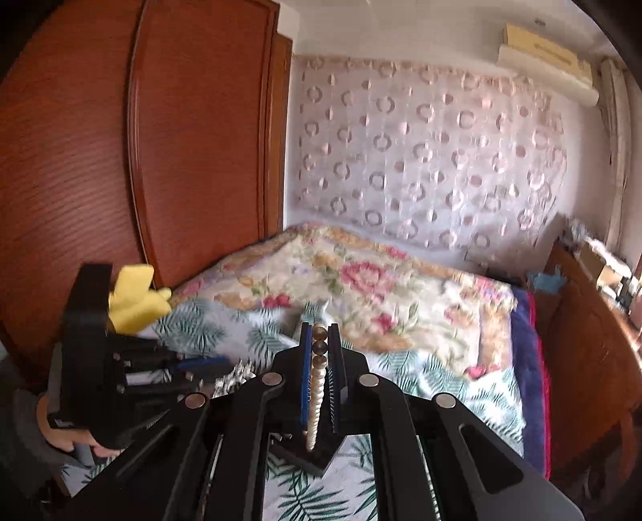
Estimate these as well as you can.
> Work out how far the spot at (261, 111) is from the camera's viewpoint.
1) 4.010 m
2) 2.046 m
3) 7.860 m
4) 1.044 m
4)
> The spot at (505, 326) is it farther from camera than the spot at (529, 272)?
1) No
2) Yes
1)
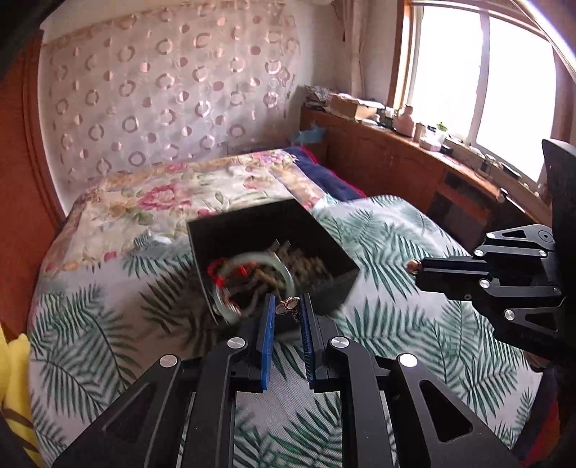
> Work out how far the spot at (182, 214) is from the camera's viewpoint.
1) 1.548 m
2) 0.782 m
2)
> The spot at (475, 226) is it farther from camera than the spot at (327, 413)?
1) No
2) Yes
2)
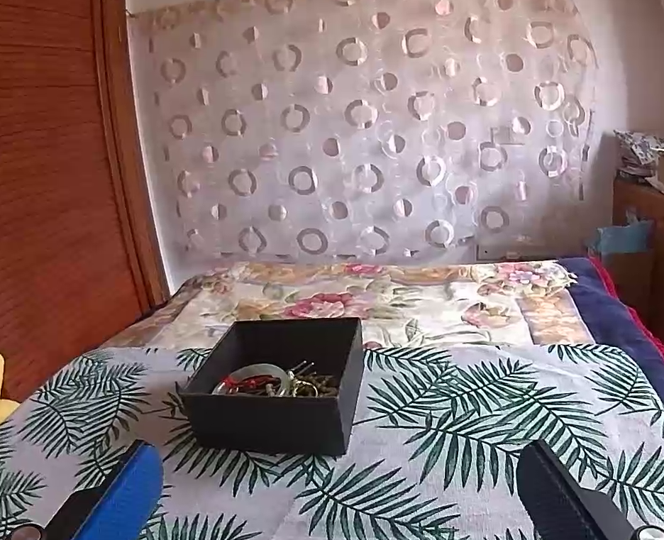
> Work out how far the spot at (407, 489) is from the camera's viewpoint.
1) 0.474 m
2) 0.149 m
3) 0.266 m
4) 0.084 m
3)
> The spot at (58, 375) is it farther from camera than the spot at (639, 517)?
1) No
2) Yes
2)
